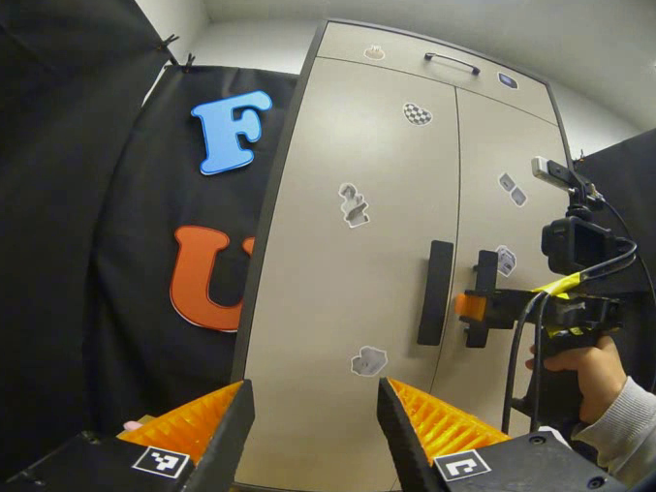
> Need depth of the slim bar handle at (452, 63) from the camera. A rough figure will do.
roughly 45 cm
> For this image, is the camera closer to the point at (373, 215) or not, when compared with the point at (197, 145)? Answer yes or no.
yes
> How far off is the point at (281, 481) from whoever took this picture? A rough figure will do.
roughly 31 cm
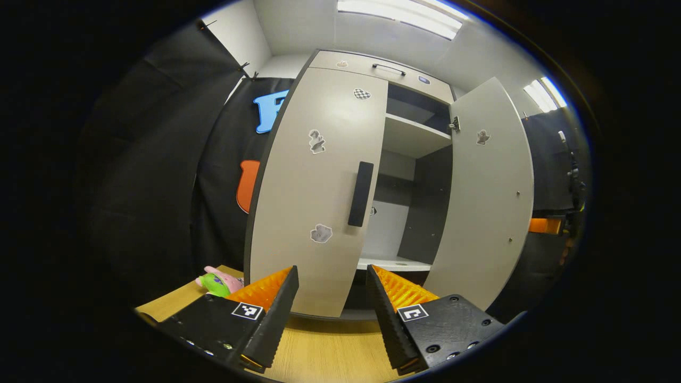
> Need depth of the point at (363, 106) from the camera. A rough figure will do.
roughly 37 cm
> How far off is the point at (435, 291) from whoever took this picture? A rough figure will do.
roughly 35 cm
